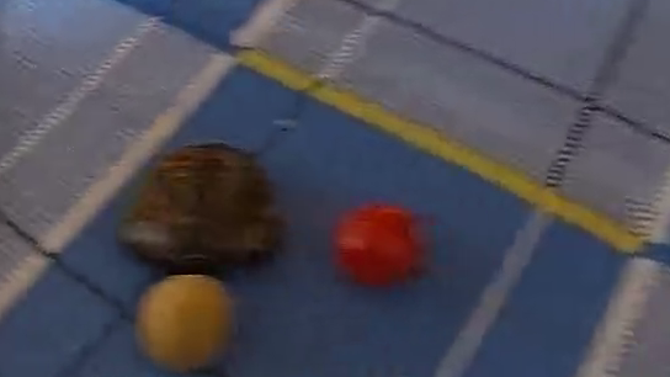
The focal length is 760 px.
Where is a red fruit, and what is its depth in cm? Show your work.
Pixel: (377, 242)
Endpoints: (334, 245), (423, 245)
Apparent size = 423 - 334 = 89 px
True size ≈ 2.7 cm
Depth = focal length × true size / apparent size = 760 × 2.7 / 89 = 23.1 cm
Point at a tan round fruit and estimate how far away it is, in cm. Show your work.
Pixel: (185, 314)
Endpoints: (136, 323), (232, 323)
Apparent size = 232 - 136 = 96 px
True size ≈ 2.9 cm
Depth = focal length × true size / apparent size = 760 × 2.9 / 96 = 23.0 cm
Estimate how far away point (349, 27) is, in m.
0.30
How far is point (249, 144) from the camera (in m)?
0.27
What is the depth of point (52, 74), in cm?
30.1
